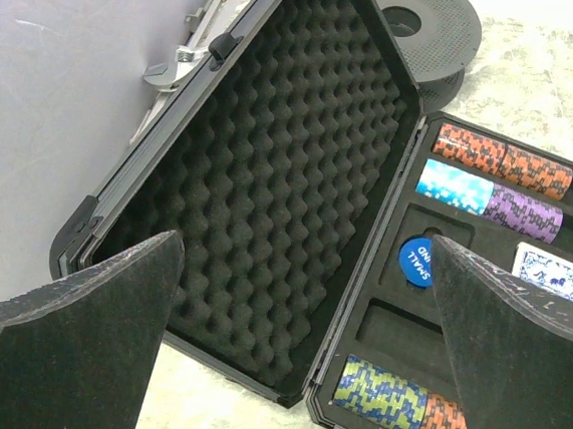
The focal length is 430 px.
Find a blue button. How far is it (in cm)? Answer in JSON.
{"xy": [415, 248], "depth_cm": 42.0}
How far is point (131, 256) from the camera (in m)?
0.12
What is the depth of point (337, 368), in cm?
34.7
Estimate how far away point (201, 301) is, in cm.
29.2
